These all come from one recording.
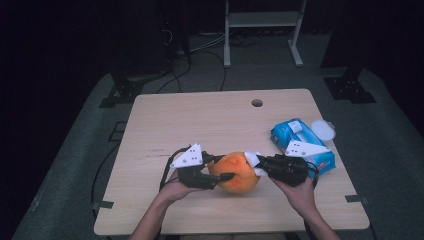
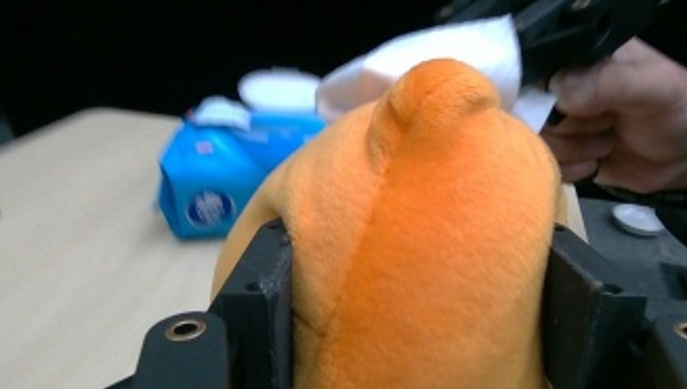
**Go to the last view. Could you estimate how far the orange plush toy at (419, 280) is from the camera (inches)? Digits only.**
2.9

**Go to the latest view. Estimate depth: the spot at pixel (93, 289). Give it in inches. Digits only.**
12.7

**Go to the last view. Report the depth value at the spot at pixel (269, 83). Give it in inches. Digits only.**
18.0

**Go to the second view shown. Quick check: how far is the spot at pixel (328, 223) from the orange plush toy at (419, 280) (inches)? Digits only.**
0.8

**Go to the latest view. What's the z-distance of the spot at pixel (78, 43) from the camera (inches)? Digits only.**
47.4

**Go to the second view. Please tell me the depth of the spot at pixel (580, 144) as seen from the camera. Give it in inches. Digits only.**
7.9

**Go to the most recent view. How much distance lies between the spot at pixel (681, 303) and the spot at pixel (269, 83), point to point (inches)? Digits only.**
50.6

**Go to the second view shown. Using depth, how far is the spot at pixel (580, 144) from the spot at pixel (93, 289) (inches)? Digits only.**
12.5

